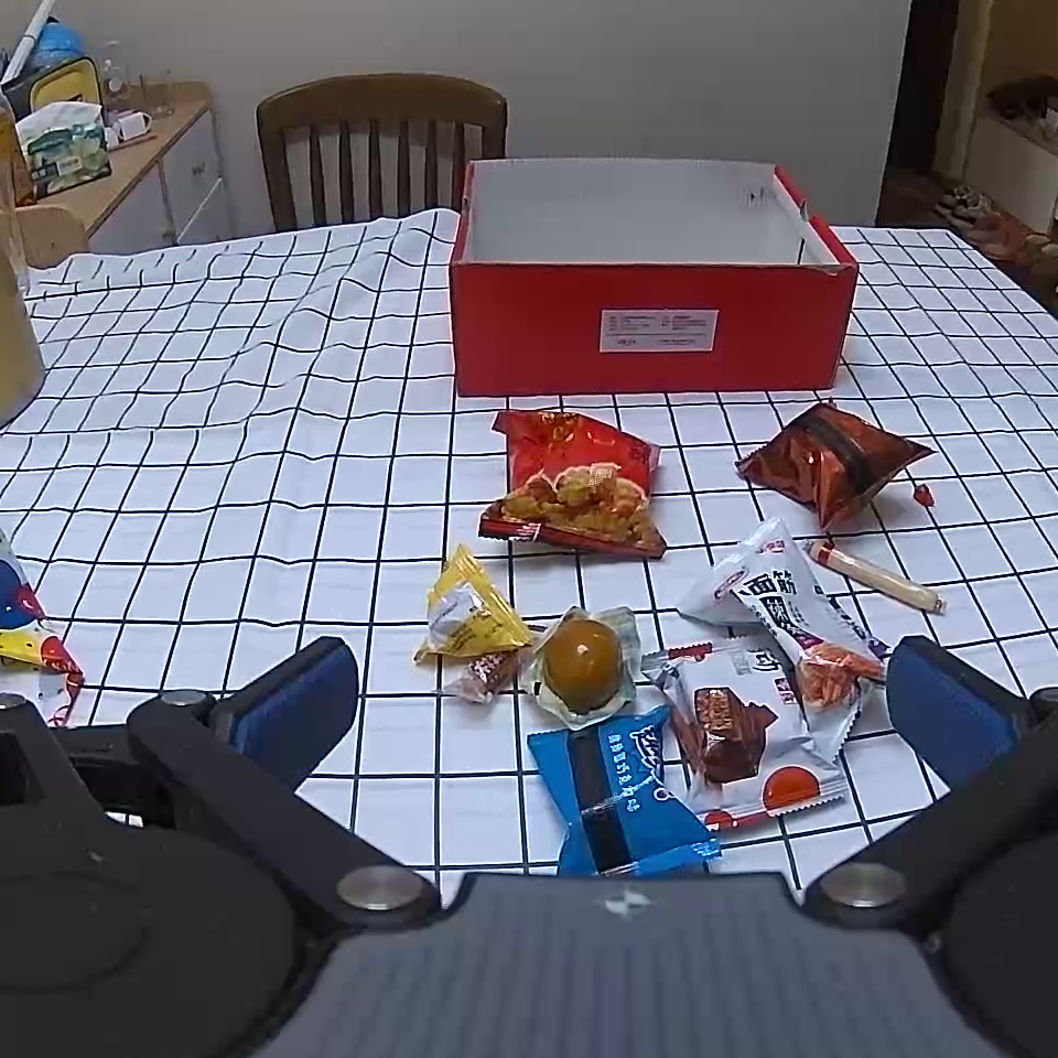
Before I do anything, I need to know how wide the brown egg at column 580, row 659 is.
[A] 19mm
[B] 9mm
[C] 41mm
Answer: C
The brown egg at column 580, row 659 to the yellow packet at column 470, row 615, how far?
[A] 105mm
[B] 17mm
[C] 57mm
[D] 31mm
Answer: C
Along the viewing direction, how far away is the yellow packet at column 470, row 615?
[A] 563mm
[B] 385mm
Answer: B
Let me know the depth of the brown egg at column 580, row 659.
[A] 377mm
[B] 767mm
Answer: A
